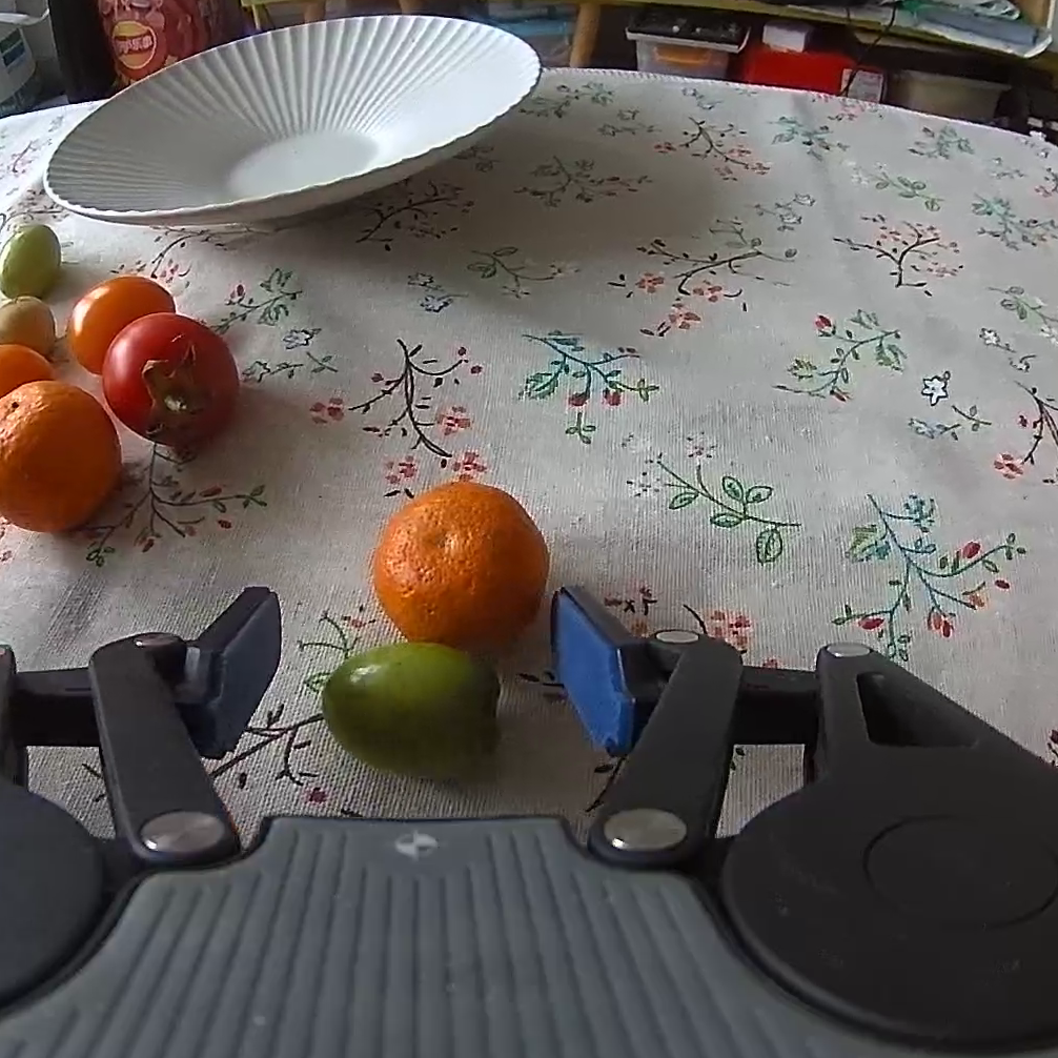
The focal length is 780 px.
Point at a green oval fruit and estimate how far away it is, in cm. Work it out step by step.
Location: (414, 707)
Opposite edges: (321, 710), (496, 714)
Size in the image = √((496 − 321)² + (714 − 710)²) = 175 px
Actual size ≈ 3.3 cm
Distance = focal length × actual size / size in the image = 780 × 3.3 / 175 = 14.7 cm
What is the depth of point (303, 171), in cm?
32.3
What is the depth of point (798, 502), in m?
0.18
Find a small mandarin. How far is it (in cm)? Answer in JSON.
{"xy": [462, 565], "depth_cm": 15.1}
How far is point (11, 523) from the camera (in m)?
0.19
